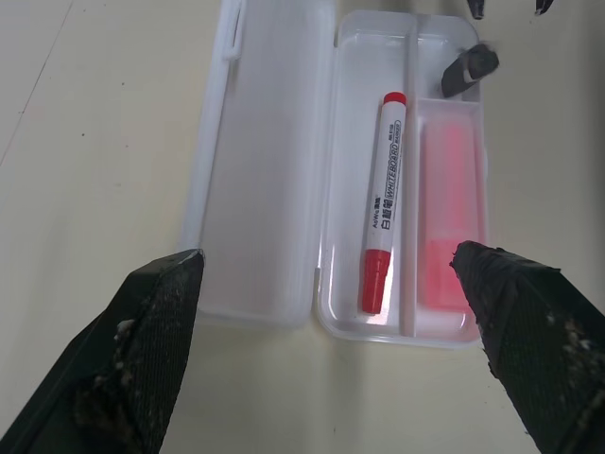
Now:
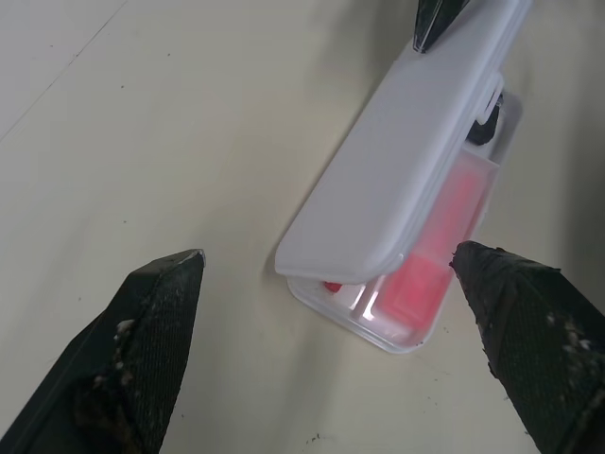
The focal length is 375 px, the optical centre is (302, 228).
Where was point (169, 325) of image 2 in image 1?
on the gripper
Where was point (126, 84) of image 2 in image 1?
[91, 126]
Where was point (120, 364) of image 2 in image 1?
on the gripper
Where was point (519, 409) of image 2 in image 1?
on the gripper
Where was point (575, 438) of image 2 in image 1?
on the gripper
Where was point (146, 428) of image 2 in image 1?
on the gripper
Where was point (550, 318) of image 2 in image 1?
on the gripper
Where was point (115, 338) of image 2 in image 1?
on the gripper
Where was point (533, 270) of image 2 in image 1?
on the gripper
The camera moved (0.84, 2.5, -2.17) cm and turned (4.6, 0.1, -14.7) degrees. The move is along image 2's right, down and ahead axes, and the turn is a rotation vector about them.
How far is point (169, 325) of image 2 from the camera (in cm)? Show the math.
Same point in image 1: it moves with the camera, so can't triangulate
Depth ≈ 7.6 cm
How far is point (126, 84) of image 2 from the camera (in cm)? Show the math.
Same point in image 1: (91, 126)
Lens distortion: small
Corrected for the turn = (91, 126) rotated by (-4.6, -0.1, 14.7) degrees = (123, 109)
Parallax in y = 109 − 84 = 25 px
Pixels from centre = 109 − 228 = -119 px
Depth = (focal length × move down − pixels from centre × move ahead) ÷ parallax = (375 × 2.5 − (-119) × (-2.17)) ÷ 25 = (937.5 − 258.23) ÷ 25 = 679.27 ÷ 25 = 27.2 cm
